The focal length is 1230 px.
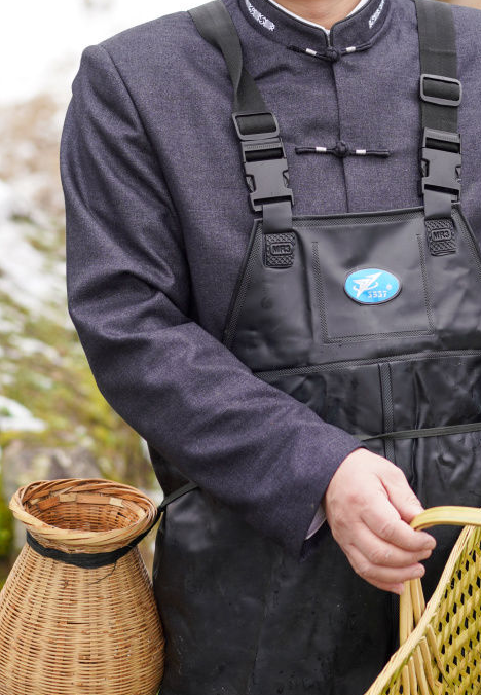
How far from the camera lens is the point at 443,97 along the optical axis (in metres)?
1.75

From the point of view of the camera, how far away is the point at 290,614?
5.65 ft

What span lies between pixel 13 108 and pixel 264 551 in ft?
21.8

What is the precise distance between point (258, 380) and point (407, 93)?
49 cm

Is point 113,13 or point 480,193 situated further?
point 113,13

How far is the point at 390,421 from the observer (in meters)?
1.68

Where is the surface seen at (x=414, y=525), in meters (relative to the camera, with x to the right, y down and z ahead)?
(0.21, 0.22, 1.50)

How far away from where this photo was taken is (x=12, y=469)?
326 centimetres

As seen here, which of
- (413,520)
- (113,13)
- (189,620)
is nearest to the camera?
(413,520)

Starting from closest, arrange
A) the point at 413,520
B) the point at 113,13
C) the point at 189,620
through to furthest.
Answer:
the point at 413,520 < the point at 189,620 < the point at 113,13

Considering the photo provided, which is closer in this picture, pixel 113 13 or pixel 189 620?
pixel 189 620

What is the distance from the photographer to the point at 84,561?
1856 mm

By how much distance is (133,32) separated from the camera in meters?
1.77

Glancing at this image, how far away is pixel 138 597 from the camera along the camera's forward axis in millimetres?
1886

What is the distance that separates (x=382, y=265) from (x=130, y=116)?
41 cm

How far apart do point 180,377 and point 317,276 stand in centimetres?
23

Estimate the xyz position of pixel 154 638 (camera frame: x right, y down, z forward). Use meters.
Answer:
(-0.13, 0.44, 1.89)

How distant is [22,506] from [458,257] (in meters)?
0.79

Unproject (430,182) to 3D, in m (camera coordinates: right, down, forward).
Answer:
(0.27, -0.23, 1.71)

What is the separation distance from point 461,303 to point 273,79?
0.42m

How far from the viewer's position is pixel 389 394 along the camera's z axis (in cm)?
167

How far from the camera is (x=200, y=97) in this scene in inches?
67.8

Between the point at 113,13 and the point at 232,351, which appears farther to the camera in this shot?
the point at 113,13
